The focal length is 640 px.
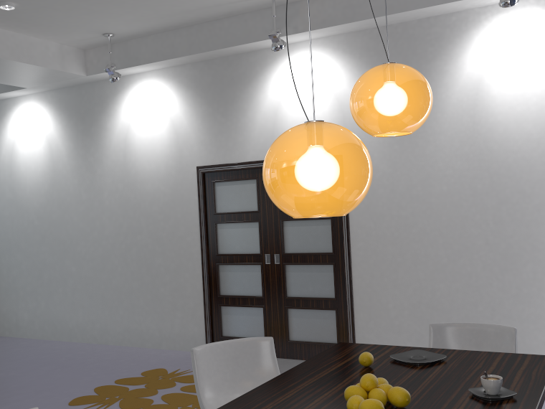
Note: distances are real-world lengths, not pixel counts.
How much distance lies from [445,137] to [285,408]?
383 cm

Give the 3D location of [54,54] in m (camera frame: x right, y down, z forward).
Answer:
(-2.40, -1.64, 6.95)

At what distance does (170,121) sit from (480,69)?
3371 mm

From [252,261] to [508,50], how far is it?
10.4ft

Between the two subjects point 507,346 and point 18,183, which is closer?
point 507,346

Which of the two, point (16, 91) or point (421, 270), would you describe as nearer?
point (421, 270)

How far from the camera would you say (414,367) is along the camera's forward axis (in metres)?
2.99

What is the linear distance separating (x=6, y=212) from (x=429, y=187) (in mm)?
5712

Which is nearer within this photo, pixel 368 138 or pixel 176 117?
pixel 368 138

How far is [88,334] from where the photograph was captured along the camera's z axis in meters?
7.85

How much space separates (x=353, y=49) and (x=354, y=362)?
147 inches

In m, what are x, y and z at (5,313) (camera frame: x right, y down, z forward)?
(-3.64, 1.49, 8.58)

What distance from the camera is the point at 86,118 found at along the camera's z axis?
778 cm

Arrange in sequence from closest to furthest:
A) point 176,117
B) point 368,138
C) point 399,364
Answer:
point 399,364
point 368,138
point 176,117

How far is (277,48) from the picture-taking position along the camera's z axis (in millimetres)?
5824

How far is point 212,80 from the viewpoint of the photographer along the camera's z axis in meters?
6.89

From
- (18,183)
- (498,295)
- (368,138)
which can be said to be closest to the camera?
(498,295)

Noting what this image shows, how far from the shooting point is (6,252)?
8.53 metres

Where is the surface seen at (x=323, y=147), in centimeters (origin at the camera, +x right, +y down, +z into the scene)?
(15, -17, 192)

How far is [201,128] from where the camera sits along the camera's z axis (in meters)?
6.97

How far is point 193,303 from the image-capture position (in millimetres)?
7071

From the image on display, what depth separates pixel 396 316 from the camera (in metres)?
5.95

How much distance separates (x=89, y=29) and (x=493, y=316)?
190 inches
